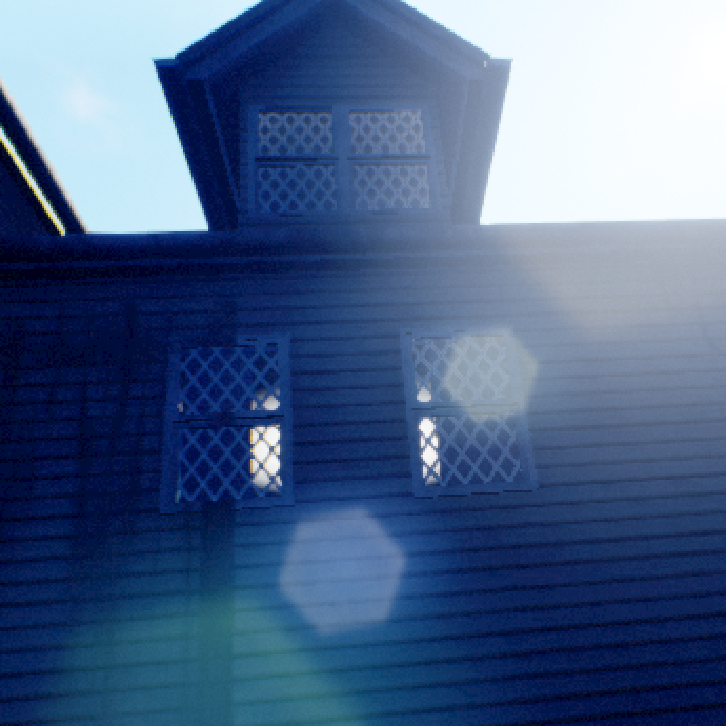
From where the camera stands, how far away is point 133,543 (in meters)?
5.27

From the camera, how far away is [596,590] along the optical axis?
4.98 m

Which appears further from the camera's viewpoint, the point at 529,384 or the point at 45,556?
the point at 529,384

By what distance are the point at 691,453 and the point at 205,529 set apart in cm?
412

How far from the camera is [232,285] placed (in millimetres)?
6453

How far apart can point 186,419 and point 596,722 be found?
4015 millimetres

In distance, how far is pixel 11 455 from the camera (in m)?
5.66

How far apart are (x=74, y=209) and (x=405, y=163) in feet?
13.5

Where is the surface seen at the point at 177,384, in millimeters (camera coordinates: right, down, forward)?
(-1542, 215, 5909)

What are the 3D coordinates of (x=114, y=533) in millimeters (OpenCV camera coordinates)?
(-1915, 1352, 5314)

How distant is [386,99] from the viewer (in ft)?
25.9

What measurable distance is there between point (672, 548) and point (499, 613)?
5.08 ft

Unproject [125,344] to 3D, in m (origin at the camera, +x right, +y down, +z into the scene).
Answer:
(-2.03, -0.12, 6.16)

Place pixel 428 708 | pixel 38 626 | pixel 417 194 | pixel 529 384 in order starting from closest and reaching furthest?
1. pixel 428 708
2. pixel 38 626
3. pixel 529 384
4. pixel 417 194

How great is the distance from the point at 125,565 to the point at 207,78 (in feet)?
15.7

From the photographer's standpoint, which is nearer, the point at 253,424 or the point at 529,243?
the point at 253,424

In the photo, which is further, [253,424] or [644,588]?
[253,424]

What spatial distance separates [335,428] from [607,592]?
8.50 feet

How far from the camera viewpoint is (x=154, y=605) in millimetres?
5029

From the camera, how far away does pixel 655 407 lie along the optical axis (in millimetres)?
5765

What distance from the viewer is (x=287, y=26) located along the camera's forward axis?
7681 mm

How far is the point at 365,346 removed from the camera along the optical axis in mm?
6115

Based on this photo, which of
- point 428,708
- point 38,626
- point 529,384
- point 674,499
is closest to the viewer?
point 428,708
